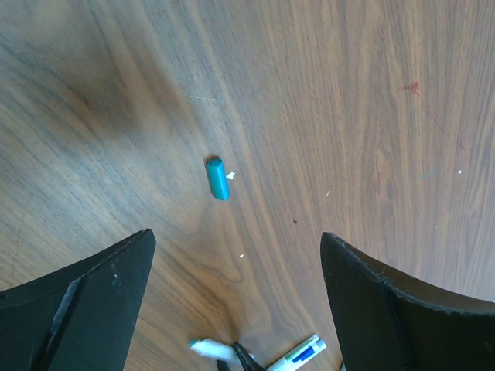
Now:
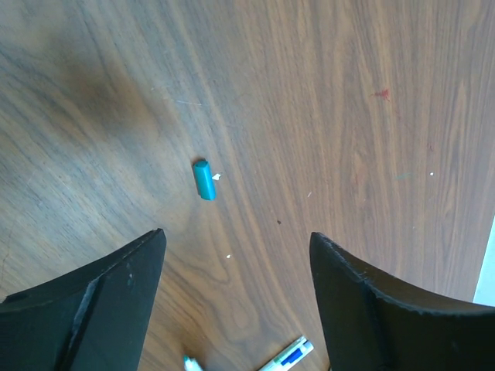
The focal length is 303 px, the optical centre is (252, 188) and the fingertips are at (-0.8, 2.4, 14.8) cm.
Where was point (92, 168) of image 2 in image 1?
[101, 167]
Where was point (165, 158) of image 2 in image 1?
[176, 156]
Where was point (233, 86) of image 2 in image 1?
[250, 80]
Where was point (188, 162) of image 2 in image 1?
[201, 160]
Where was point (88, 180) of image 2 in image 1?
[97, 179]
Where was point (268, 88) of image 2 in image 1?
[288, 82]
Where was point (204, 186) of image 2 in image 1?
[217, 185]
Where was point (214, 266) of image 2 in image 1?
[227, 265]
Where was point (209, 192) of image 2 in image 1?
[222, 192]
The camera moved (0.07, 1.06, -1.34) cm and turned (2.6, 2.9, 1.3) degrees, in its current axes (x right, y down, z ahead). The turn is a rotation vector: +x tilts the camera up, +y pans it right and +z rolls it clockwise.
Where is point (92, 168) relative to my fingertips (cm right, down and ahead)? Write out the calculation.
In image 1: (101, 167)
Lens distortion: small
With the camera's turn undone = (101, 167) rotated by (-2.6, -2.9, -1.3) degrees = (81, 184)
Disparity in y = 184 − 168 = 16 px
Pixels from centre = 184 − 188 = -4 px
Depth = (focal length × move down − pixels from centre × move ahead) / disparity = (303 × 1.06 − (-4) × (-1.34)) / 16 = (321.18 − 5.36) / 16 = 315.82 / 16 = 19.7 cm
Right of the camera = (x − centre x) × depth / focal length = (92 − 252) × 19.7 / 303 = -10.4 cm
Down from the camera = (y − centre y) × depth / focal length = (168 − 188) × 19.7 / 303 = -1.3 cm
Offset = (right, down, depth) − fingertips = (-10.4, -1.3, 19.7) − (-0.8, 2.4, 14.8) = (-9.6, -3.7, 4.9) cm
Between the fingers? no
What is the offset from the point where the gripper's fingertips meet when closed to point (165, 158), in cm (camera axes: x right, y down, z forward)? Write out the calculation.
In image 1: (176, 156)
Lens distortion: small
With the camera's turn undone = (176, 156) rotated by (-2.6, -2.9, -1.3) degrees = (159, 171)
Disparity in y = 171 − 158 = 13 px
Pixels from centre = 171 − 188 = -17 px
Depth = (focal length × move down − pixels from centre × move ahead) / disparity = (303 × 1.06 − (-17) × (-1.34)) / 13 = (321.18 − 22.78) / 13 = 298.4 / 13 = 23.0 cm
Right of the camera = (x − centre x) × depth / focal length = (165 − 252) × 23.0 / 303 = -6.6 cm
Down from the camera = (y − centre y) × depth / focal length = (158 − 188) × 23.0 / 303 = -2.3 cm
Offset = (right, down, depth) − fingertips = (-6.6, -2.3, 23.0) − (-0.8, 2.4, 14.8) = (-5.8, -4.7, 8.2) cm
Between the fingers? no
